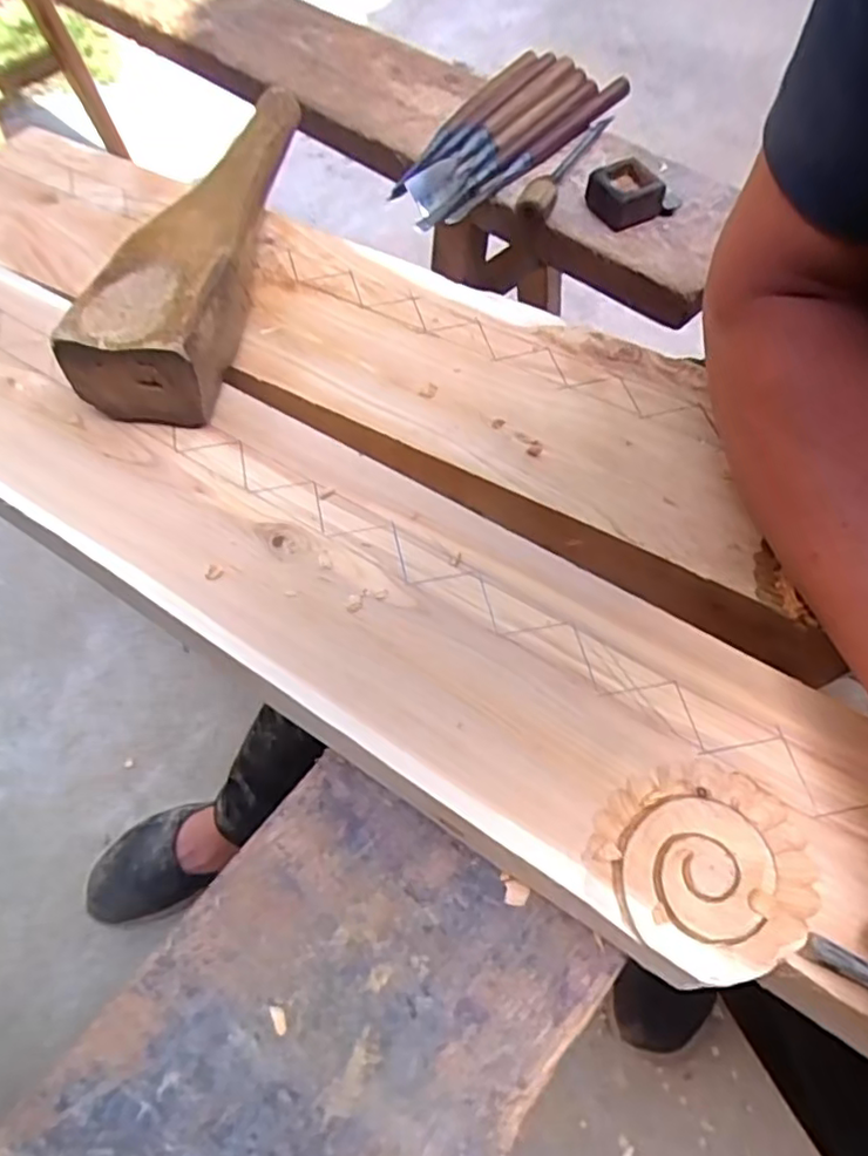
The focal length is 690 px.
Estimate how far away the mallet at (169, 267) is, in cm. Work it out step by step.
Edges: (273, 87), (136, 421)
Actual span ≈ 20.2 cm
Apparent span = √((273 - 136)² + (421 - 87)²) = 361 px
Distance = focal length · actual span / apparent span = 690 · 20.2 / 361 = 38.6 cm
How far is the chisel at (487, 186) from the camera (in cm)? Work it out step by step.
Edges: (409, 195), (630, 91)
Actual span ≈ 21.6 cm
Apparent span = √((630 - 409)² + (195 - 91)²) = 244 px
Distance = focal length · actual span / apparent span = 690 · 21.6 / 244 = 61.1 cm
